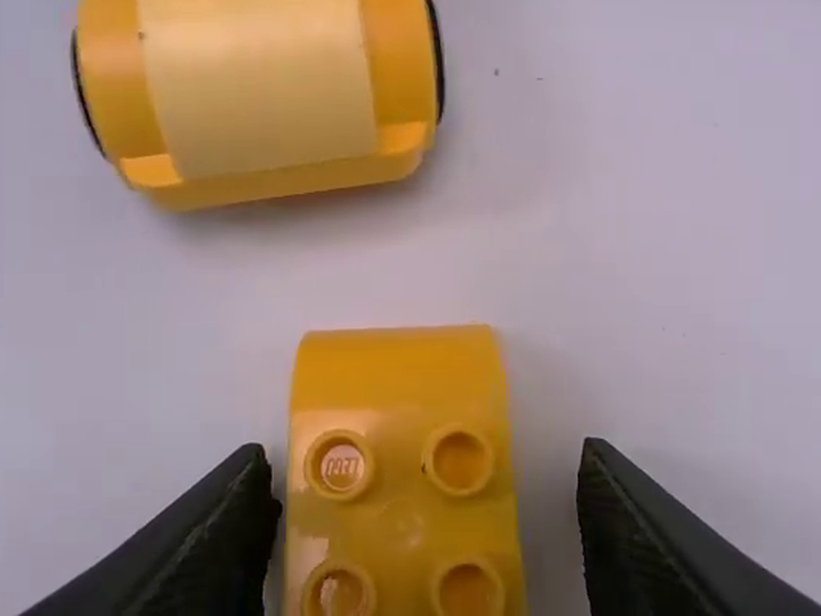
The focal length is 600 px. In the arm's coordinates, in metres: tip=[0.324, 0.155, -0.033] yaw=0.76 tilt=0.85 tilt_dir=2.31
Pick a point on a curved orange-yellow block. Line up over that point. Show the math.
Curved orange-yellow block: at (402, 496)
Spot straight below the gripper: (426, 475)
Gap right in the image ≈ -0.003 m
Gap up in the image ≈ -0.002 m
Image right, in the arm's axes = (cos(yaw), sin(yaw)) = (cos(0.76), sin(0.76)) = (0.725, 0.689)
Image up, in the arm's axes = (-sin(yaw), cos(yaw)) = (-0.689, 0.725)
Move = gap right * image right + gap up * image up = -0.003 * (0.725, 0.689) + (-0.002) * (-0.689, 0.725) = (-0.001, -0.004) m
Target = tip + move = (0.324, 0.155) + (-0.001, -0.004) = (0.323, 0.151) m
Distance to move = sqrt((-0.001)^2 + (-0.004)^2) = 0.004 m
Already lined up (within 0.02 m)? 0.004 < 0.02, so yes
